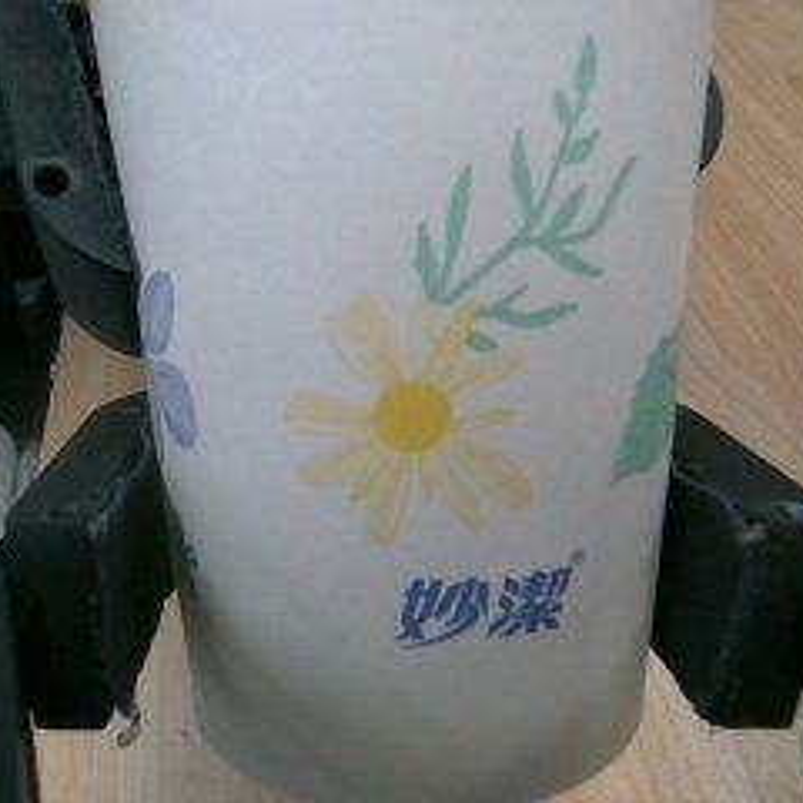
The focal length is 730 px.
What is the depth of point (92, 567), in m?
0.067
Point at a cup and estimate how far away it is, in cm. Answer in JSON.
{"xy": [409, 162], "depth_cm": 5.5}
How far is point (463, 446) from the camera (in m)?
0.061
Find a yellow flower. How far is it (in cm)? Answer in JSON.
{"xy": [403, 436], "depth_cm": 6.1}
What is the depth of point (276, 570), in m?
0.068
